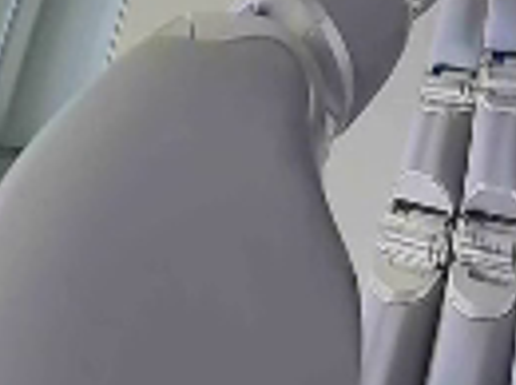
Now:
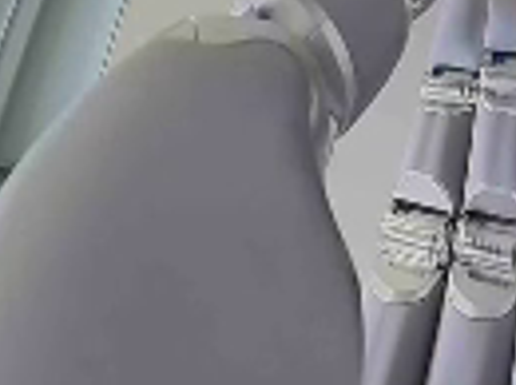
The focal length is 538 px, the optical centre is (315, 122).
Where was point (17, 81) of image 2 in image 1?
[27, 61]
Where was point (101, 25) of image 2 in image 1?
[109, 1]
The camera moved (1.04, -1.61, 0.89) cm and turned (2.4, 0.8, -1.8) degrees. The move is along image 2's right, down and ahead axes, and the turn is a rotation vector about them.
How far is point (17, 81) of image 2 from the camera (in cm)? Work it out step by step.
Same point in image 1: (27, 61)
Lens distortion: too large to triangulate
Depth ≈ 164.0 cm
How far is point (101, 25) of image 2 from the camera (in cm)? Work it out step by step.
Same point in image 1: (109, 1)
Lens distortion: too large to triangulate
Depth ≈ 159.5 cm
